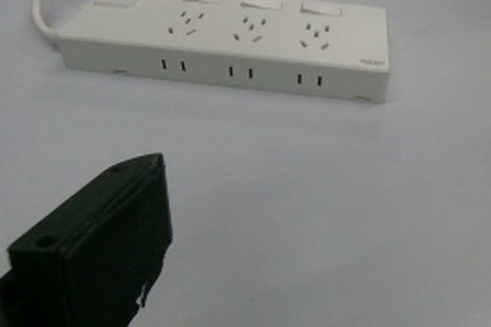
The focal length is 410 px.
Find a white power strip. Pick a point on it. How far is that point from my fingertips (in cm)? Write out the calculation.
Where the fingertips would meet: pixel (341, 171), depth ~ 11.4 cm
White power strip: pixel (253, 41), depth ~ 26.1 cm
Forward = object depth - fingertip depth = 26.1 - 11.4 = 14.7 cm
Right of the fingertips ~ -4.4 cm
Down from the fingertips ~ -7.4 cm
Straight-line distance = sqrt(forward**2 + right**2 + down**2) = sqrt(14.7**2 + (-4.4)**2 + (-7.4)**2) = 17.0 cm
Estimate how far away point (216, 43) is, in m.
0.256
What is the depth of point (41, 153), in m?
0.217
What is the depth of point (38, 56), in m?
0.281
